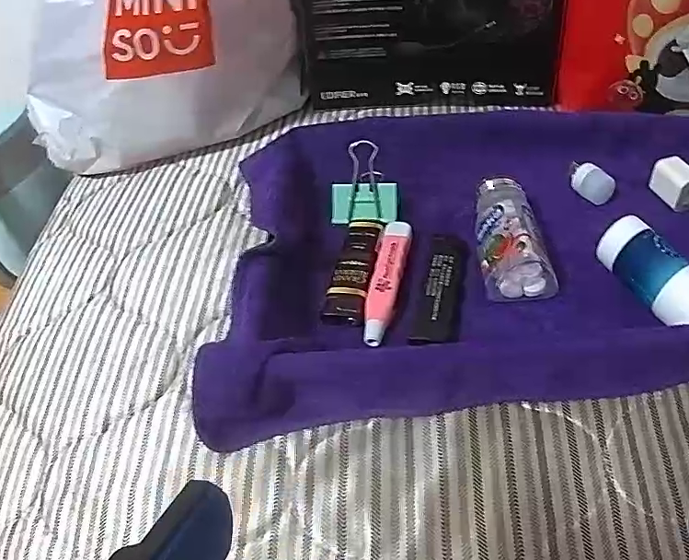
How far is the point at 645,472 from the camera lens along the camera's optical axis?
230 mm

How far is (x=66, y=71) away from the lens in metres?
0.40

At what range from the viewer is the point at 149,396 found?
0.31 meters

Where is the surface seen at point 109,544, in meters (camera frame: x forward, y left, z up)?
(0.247, 0.125, -0.128)

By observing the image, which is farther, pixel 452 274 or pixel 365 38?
pixel 365 38

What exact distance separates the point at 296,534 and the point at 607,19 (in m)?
0.41

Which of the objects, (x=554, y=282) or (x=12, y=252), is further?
(x=12, y=252)

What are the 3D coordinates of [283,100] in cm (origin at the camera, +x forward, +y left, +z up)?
(46.8, 5.6, 15.3)

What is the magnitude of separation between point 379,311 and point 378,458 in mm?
80

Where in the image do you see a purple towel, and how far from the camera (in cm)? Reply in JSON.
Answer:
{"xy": [526, 369], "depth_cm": 25.3}

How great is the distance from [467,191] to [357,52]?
6.41 inches

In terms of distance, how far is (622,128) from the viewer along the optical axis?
377 millimetres

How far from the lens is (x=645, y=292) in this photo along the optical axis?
275 millimetres

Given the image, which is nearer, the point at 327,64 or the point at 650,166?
the point at 650,166

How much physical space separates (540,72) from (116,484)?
435 millimetres

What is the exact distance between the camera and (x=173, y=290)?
14.23 inches

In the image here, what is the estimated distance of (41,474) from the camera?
28.0 centimetres

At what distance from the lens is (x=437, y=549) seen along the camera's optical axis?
22.5cm

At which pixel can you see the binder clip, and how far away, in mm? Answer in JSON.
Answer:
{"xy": [365, 199], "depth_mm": 363}
